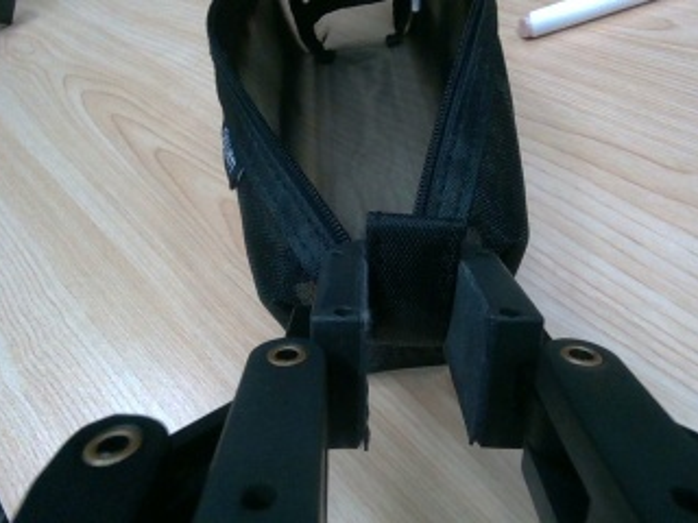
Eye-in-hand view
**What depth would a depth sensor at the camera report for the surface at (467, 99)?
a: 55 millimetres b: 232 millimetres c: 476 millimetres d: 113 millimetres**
d

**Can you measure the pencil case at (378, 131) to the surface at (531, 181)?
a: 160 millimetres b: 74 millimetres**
b

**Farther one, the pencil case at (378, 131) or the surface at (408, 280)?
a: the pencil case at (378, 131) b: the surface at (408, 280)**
a

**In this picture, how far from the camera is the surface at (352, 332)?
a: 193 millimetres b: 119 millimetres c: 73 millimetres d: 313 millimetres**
c

